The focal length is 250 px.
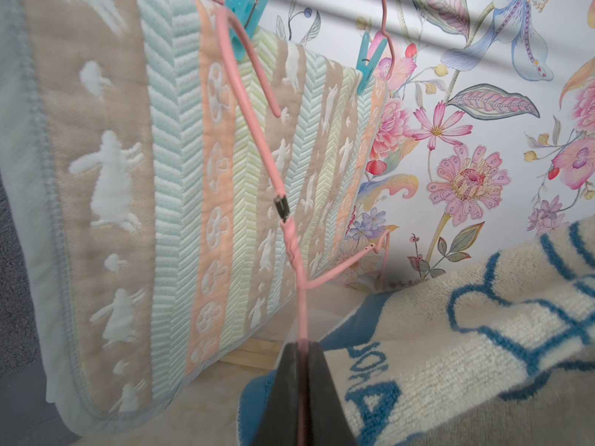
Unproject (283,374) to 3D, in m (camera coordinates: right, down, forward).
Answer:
(-0.004, 0.044, 0.079)

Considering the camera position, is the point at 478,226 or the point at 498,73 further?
the point at 478,226

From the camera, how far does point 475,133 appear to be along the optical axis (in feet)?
1.434

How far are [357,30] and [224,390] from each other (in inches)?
20.96

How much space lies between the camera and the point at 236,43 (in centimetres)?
14.2

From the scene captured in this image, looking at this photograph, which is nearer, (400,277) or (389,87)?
(389,87)

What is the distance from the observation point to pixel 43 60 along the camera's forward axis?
8.3 centimetres

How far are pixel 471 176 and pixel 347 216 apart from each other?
27.3 cm

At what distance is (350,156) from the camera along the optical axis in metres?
0.314

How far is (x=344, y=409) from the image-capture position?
7.2cm

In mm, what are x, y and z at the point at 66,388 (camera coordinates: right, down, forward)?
(-131, 88, 148)

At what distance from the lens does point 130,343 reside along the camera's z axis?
0.545 ft

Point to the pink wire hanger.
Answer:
[290, 233]

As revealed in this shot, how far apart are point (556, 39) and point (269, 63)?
50.7 cm

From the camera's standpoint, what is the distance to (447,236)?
52.0 cm

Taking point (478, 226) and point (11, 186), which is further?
point (478, 226)

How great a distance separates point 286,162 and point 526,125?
0.479 m

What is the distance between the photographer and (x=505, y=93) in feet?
1.342
